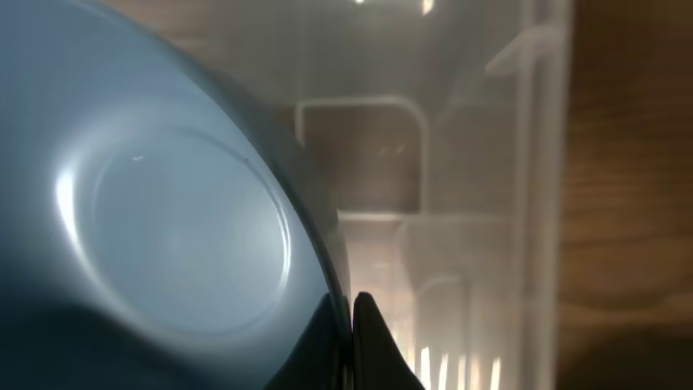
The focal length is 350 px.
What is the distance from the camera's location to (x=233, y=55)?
0.723ft

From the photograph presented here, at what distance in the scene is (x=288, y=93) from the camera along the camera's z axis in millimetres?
216

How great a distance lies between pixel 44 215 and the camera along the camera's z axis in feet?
0.438

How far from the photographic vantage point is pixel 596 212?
19.6 centimetres

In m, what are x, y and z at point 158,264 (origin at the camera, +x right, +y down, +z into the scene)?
(-0.073, 0.028, 0.138)

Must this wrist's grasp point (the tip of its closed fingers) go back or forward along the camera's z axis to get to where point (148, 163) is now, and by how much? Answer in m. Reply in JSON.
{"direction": "forward", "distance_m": 0.038}

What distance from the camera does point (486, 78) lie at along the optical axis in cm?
20.1

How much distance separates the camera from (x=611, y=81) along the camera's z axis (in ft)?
0.628

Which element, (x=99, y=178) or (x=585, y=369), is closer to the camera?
(x=99, y=178)

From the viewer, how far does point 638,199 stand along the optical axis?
0.632 feet

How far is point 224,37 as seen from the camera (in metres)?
0.220

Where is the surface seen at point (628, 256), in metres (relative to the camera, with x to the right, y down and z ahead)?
(0.160, 0.035, 0.195)

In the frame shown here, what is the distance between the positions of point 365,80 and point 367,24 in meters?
0.034

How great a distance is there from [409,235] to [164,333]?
136mm

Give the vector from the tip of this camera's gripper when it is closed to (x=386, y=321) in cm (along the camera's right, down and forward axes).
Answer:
(2.6, 4.4, 12.1)

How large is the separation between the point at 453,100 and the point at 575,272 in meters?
0.121

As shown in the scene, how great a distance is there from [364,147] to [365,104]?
0.026m

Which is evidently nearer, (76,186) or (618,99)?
(76,186)

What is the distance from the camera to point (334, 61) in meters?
0.212

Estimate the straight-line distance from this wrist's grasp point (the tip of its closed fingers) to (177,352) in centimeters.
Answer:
8.5

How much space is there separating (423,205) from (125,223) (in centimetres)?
15.2

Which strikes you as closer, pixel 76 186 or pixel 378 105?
pixel 76 186

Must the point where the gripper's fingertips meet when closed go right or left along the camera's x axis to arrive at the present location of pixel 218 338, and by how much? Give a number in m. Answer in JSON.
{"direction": "left", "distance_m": 0.049}

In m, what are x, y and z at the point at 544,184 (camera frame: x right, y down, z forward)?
(0.115, -0.005, 0.199)

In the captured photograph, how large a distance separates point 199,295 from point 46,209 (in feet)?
0.219
